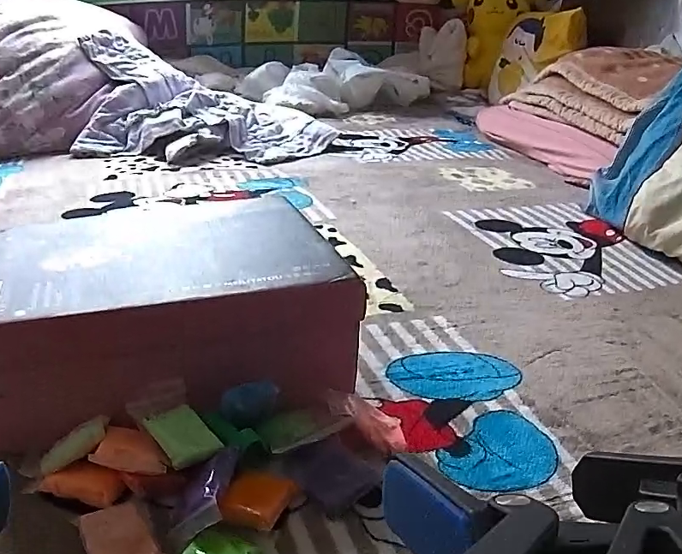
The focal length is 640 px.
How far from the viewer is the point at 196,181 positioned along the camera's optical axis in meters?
1.045

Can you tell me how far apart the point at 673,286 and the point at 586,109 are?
0.571m

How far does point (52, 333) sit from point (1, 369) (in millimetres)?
46

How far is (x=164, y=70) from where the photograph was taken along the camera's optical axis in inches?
56.35

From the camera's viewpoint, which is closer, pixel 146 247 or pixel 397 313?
pixel 146 247

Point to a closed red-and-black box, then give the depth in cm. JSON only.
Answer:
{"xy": [161, 314], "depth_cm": 39.9}

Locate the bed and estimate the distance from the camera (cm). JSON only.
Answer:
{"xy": [504, 271], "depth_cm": 74.6}

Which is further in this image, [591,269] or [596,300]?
[591,269]

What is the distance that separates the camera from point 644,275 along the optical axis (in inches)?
29.85

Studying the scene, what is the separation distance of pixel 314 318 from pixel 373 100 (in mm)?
1370

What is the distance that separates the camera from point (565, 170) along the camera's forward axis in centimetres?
115.8

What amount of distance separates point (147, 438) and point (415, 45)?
77.03 inches

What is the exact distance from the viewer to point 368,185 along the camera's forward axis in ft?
3.385

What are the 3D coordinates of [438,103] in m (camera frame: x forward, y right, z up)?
(1.773, 0.290, 0.490)

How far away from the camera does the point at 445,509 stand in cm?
11.4

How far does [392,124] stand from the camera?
1.522m

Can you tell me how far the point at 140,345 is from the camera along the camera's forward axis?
0.400 metres

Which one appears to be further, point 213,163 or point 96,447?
point 213,163

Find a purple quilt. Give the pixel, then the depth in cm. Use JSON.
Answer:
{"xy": [15, 83], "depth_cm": 123.7}

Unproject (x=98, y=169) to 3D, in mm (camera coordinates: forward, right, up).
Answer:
(1123, -444, 205)
